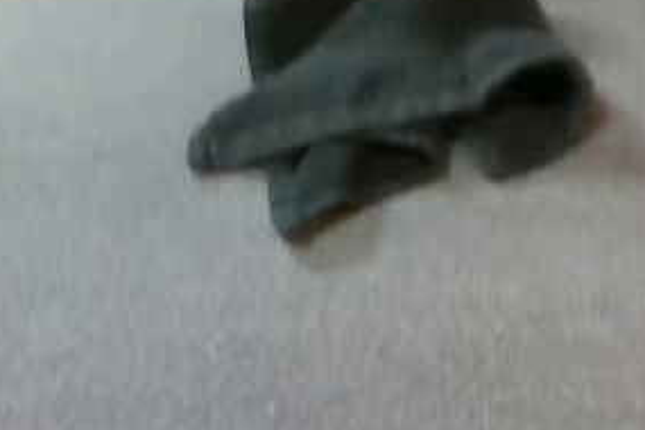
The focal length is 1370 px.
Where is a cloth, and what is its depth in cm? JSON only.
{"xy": [415, 48], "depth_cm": 69.8}
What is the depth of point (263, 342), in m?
0.594
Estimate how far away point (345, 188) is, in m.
0.642
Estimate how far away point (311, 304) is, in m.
0.608
